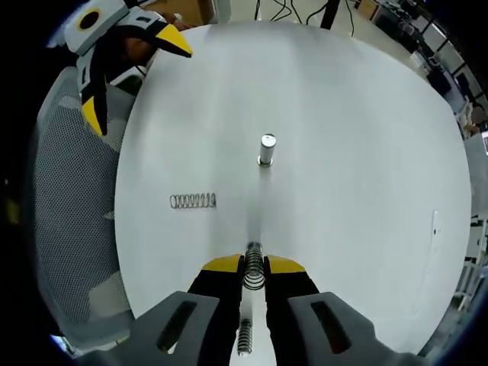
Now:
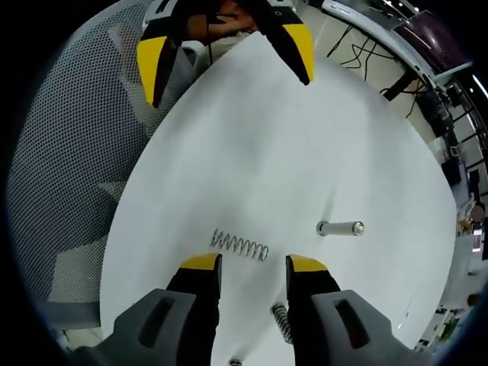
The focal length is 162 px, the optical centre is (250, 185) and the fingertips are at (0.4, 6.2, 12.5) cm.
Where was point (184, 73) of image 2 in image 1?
[124, 101]
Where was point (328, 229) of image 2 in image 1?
[271, 159]
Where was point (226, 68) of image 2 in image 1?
[155, 77]
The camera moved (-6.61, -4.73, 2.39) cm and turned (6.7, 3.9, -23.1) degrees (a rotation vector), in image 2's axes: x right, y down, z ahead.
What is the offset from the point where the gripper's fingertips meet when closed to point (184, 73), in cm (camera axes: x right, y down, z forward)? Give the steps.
Same point in image 1: (124, 101)
Lens distortion: too large to triangulate
Depth ≈ 16.8 cm
Right of the camera ≈ -9.0 cm
Down from the camera ≈ -15.4 cm
From the fingertips = (right, down, depth) − fingertips = (-9.0, -15.4, 16.8) − (0.4, 6.2, 12.5) = (-9.4, -21.6, 4.3) cm
If I closed now, would that point be between the fingertips? no
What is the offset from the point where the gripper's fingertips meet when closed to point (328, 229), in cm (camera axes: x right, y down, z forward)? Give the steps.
Same point in image 1: (271, 159)
Lens distortion: too large to triangulate
Depth ≈ 14.1 cm
Right of the camera ≈ 7.6 cm
Down from the camera ≈ 4.3 cm
From the fingertips = (right, down, depth) − fingertips = (7.6, 4.3, 14.1) − (0.4, 6.2, 12.5) = (7.2, -1.9, 1.6) cm
If I closed now, would that point be between the fingertips? no
